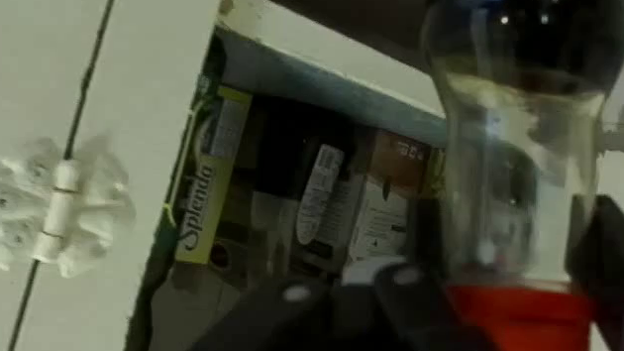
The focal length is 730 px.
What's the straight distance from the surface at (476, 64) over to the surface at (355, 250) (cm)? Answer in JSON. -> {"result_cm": 49.7}
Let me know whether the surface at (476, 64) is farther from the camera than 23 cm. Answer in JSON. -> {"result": false}
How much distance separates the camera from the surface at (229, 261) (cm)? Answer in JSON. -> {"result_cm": 60.6}
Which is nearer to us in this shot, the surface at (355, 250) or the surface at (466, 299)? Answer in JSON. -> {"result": "surface at (466, 299)"}
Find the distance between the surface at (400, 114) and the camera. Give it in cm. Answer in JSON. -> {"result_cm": 54.0}
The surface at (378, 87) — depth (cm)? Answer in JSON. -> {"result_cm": 46.2}
